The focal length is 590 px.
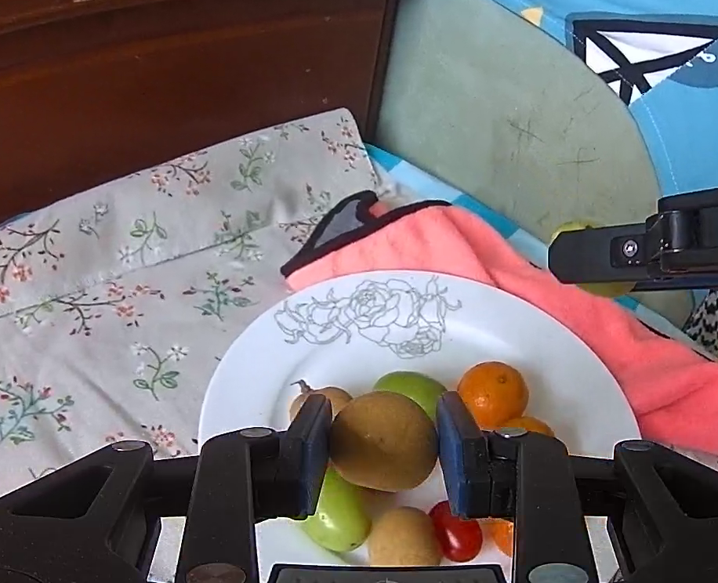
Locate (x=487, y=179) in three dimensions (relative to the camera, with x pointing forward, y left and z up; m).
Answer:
(0.455, -0.102, 0.090)

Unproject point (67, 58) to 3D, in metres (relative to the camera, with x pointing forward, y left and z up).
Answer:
(0.288, 0.170, 0.131)

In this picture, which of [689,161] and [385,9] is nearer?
[689,161]

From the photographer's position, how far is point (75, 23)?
27.7cm

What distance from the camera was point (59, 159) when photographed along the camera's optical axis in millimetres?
323

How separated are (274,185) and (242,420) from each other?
0.662 feet

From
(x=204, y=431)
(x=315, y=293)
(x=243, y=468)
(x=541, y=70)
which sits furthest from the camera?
(x=541, y=70)

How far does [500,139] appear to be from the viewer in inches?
16.94

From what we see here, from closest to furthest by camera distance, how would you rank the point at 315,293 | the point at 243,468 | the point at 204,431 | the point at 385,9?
the point at 243,468 → the point at 204,431 → the point at 315,293 → the point at 385,9

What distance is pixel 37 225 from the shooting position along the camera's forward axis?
0.303 m

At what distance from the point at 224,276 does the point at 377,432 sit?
0.742 ft

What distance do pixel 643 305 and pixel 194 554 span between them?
38.2 cm

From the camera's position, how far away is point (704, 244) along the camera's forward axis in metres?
0.121

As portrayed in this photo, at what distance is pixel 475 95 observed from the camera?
1.417 feet

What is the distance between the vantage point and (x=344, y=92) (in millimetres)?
461

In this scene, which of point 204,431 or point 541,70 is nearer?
point 204,431

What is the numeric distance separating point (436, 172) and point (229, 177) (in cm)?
19.1

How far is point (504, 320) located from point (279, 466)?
0.727 ft

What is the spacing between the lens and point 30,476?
221 millimetres

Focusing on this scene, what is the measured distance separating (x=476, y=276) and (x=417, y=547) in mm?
173

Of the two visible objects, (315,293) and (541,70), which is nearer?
(315,293)

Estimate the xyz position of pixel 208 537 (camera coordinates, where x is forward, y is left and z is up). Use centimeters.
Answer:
(7.1, 2.0, -3.3)

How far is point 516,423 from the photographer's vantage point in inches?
9.59
